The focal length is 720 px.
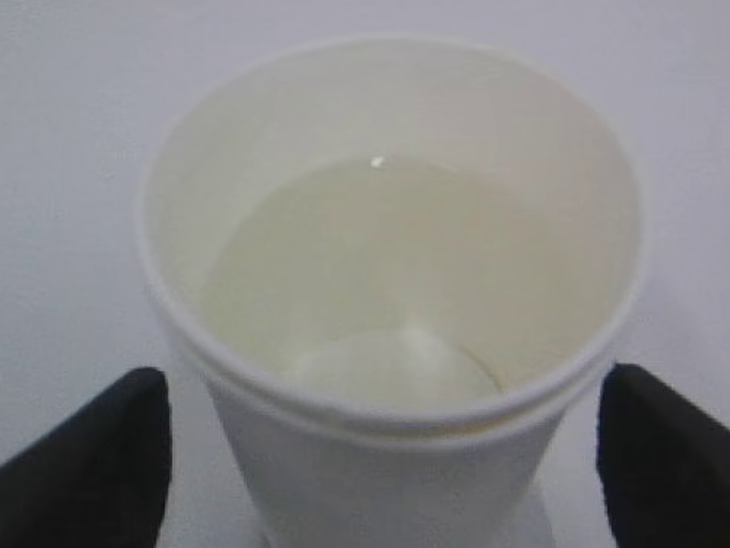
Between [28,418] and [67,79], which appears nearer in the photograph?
[28,418]

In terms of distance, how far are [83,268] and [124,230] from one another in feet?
0.057

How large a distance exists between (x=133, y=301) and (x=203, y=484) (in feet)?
0.190

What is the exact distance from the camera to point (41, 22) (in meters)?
0.300

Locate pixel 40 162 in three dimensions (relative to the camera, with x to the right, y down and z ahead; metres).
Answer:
(-0.104, -0.036, 0.231)

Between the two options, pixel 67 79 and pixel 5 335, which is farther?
pixel 67 79

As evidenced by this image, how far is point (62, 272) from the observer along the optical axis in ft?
0.643

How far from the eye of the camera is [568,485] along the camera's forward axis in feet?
0.505

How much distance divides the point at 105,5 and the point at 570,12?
0.205 metres

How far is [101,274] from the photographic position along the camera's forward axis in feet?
0.643

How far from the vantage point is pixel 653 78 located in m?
0.273

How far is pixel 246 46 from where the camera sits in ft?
0.948

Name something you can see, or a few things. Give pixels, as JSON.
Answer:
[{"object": "water", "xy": [371, 284]}]

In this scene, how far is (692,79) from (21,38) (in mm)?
267

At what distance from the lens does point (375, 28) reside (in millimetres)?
301

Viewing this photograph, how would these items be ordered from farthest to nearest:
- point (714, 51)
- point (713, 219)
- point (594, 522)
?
point (714, 51), point (713, 219), point (594, 522)

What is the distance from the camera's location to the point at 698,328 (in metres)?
0.185

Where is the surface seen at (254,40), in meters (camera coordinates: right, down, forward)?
(-0.045, -0.096, 0.292)
